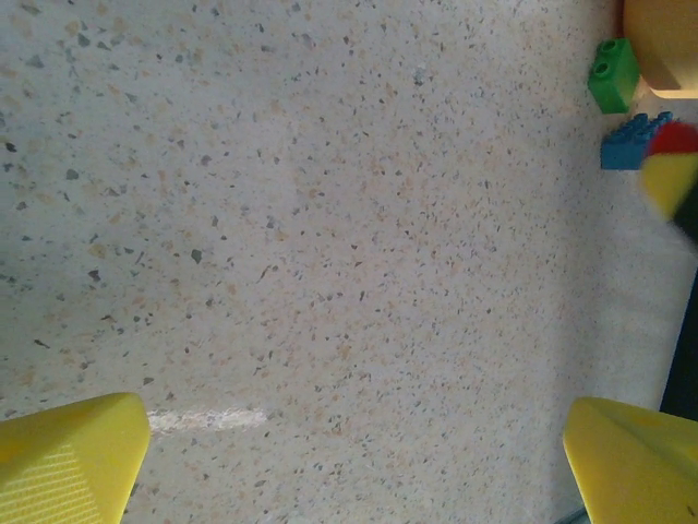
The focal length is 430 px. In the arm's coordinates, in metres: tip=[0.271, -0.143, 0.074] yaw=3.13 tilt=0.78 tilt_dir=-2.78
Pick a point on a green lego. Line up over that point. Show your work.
Green lego: at (614, 75)
Spot straight below the gripper: (224, 334)
Error right in the image ≈ 0.260 m
Error up in the image ≈ 0.112 m
Image right, in the arm's axes = (cos(yaw), sin(yaw)) = (cos(3.13), sin(3.13)) = (-1.000, 0.012)
Image up, in the arm's axes = (-sin(yaw), cos(yaw)) = (-0.012, -1.000)
Move = error right × image right + error up × image up = 0.260 × (-1.000, 0.012) + 0.112 × (-0.012, -1.000) = (-0.261, -0.109) m
New position = tip + move = (0.271, -0.143) + (-0.261, -0.109) = (0.010, -0.252) m
Distance to move = √((-0.261)² + (-0.109)²) = 0.283 m
Lined up before the move (within 0.02 m)? 0.283 ≥ 0.02, so no
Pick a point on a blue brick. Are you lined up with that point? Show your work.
Blue brick: at (624, 147)
Spot straight below the gripper: (224, 334)
Error right in the image ≈ 0.293 m
Error up in the image ≈ 0.068 m
Image right, in the arm's axes = (cos(yaw), sin(yaw)) = (cos(3.13), sin(3.13)) = (-1.000, 0.012)
Image up, in the arm's axes = (-sin(yaw), cos(yaw)) = (-0.012, -1.000)
Move = error right × image right + error up × image up = 0.293 × (-1.000, 0.012) + 0.068 × (-0.012, -1.000) = (-0.294, -0.064) m
New position = tip + move = (0.271, -0.143) + (-0.294, -0.064) = (-0.023, -0.207) m
Distance to move = √((-0.294)² + (-0.064)²) = 0.301 m
Lined up (within 0.02 m)? 0.301 ≥ 0.02, so no
